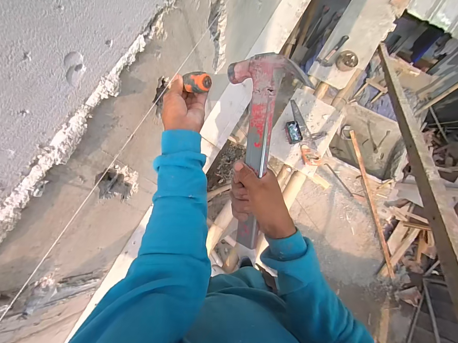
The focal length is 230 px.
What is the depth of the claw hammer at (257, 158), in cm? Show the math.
Edges: (246, 58), (255, 246)
Physical size across the view ≈ 28.1 cm
Size in pixels = √((255 − 246)² + (246 − 58)²) = 188 px
Depth = focal length × physical size / size in pixels = 230 × 28.1 / 188 = 34.4 cm
